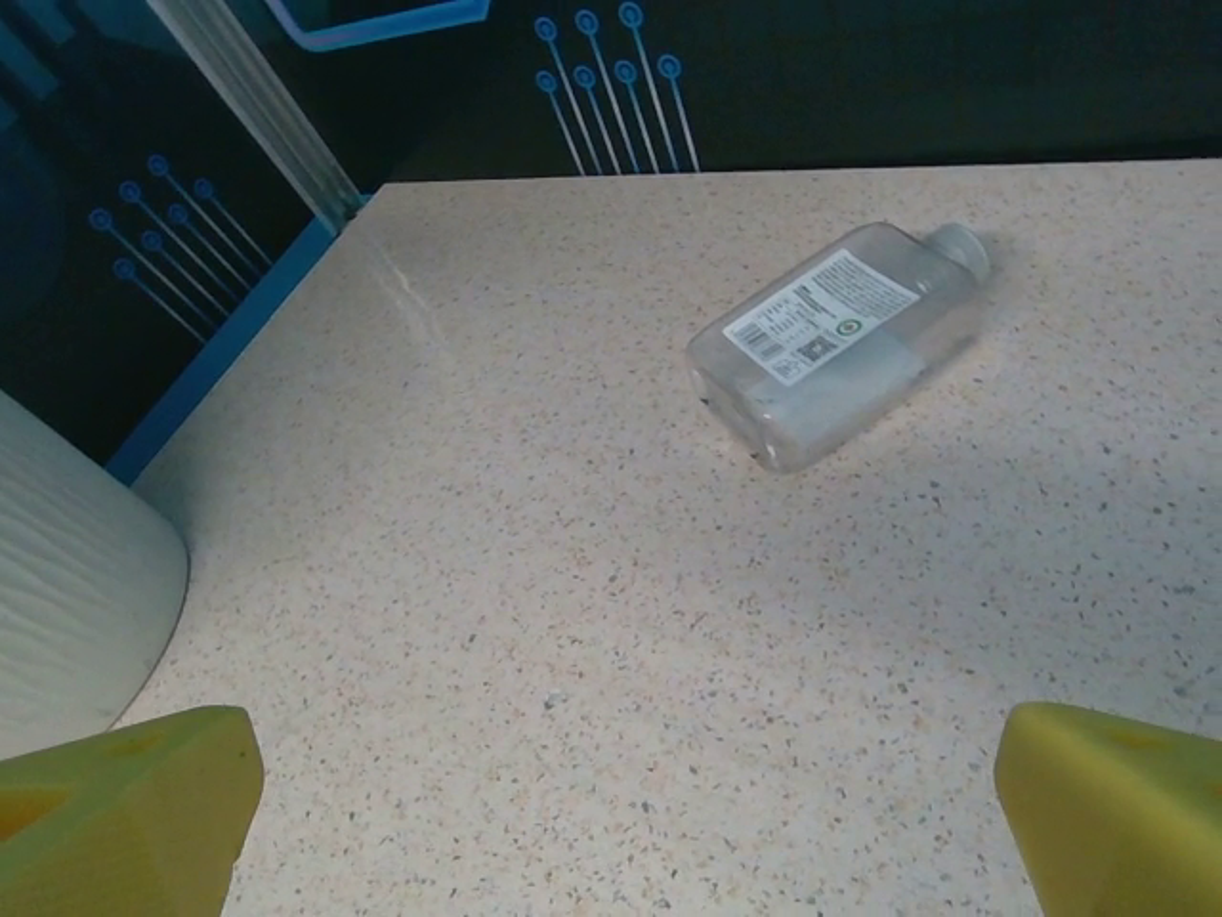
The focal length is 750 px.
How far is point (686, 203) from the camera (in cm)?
57.6
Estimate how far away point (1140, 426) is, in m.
0.350
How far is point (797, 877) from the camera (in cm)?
29.2
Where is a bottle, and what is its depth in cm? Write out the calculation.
Pixel: (799, 367)
Edges: (722, 420), (982, 246)
Span in pixels = √((982 - 722)² + (420 - 246)²) = 313 px
Real span ≈ 16.6 cm
Distance = focal length · real span / span in pixels = 750 · 16.6 / 313 = 39.8 cm
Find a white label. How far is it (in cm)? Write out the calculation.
Pixel: (816, 316)
Edges: (754, 360), (880, 273)
Span in pixels = √((880 - 754)² + (360 - 273)²) = 153 px
Real span ≈ 8.3 cm
Distance = focal length · real span / span in pixels = 750 · 8.3 / 153 = 40.7 cm
